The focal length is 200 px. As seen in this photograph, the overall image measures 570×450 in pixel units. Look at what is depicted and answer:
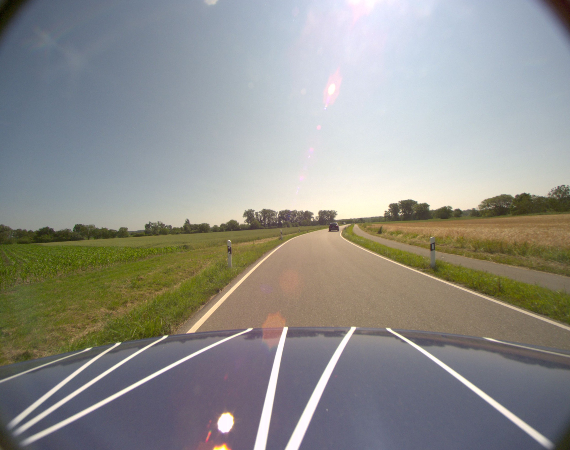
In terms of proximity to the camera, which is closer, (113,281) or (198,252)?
(113,281)

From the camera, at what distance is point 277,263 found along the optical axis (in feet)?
28.2

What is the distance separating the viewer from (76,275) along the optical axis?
35.5ft

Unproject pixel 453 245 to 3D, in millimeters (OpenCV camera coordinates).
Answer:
(9931, 1117, 11888)

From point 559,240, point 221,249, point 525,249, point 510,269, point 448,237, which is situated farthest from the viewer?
point 221,249

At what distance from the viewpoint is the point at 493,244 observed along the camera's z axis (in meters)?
9.31

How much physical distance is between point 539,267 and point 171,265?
17037 millimetres

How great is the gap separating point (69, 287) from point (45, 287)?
1.08 m

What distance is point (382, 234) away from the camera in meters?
26.1

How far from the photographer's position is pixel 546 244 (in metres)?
8.78

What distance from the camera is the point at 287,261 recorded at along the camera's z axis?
9.14 m

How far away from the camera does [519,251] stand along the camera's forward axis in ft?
27.8

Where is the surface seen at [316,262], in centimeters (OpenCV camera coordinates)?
(136, 154, 883)

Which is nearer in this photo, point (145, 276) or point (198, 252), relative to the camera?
point (145, 276)

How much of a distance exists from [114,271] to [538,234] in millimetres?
25033

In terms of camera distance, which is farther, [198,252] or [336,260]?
[198,252]

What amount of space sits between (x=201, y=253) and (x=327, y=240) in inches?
464

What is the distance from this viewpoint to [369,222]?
55192 millimetres

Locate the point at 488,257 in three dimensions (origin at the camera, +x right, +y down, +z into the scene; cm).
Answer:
(914, 136, 904)

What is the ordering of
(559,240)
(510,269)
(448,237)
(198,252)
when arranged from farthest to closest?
(198,252) > (448,237) > (559,240) > (510,269)

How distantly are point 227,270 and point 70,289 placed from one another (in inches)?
268

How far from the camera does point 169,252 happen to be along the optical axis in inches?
741

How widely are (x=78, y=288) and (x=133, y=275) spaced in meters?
2.23
